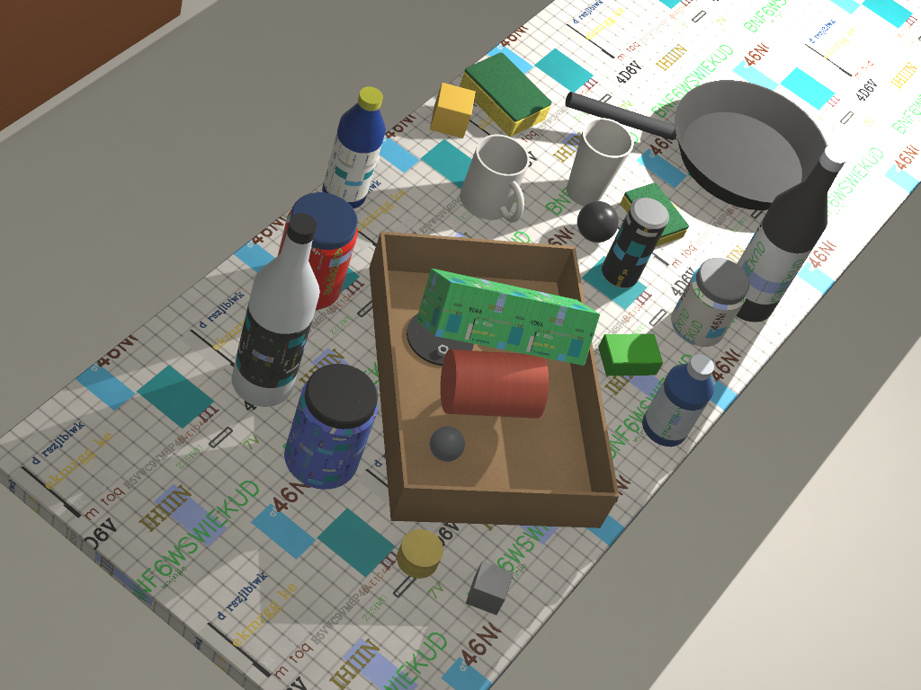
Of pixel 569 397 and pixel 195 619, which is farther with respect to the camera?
pixel 569 397

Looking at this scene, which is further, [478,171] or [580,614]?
[580,614]

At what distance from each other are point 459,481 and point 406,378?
0.512ft

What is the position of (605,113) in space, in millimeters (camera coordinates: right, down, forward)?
(206, -328, 2426)

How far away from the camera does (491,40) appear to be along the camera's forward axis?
3.591 meters

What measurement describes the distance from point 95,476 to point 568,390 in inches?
23.97

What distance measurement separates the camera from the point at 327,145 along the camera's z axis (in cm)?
330.5

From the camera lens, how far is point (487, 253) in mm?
2226

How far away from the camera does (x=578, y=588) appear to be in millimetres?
2848

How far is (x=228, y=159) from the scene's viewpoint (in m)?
3.222

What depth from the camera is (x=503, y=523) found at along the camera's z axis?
80.50 inches

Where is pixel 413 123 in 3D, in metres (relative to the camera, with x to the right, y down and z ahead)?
(-0.066, -0.312, 2.407)

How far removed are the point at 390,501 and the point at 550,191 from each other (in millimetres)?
584

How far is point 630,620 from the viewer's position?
2835 millimetres

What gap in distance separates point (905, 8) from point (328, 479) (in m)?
1.417

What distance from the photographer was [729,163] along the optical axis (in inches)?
98.66

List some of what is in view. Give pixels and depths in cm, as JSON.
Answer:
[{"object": "bottle", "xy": [278, 320], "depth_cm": 192.9}, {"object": "cube", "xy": [489, 588], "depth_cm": 194.6}]
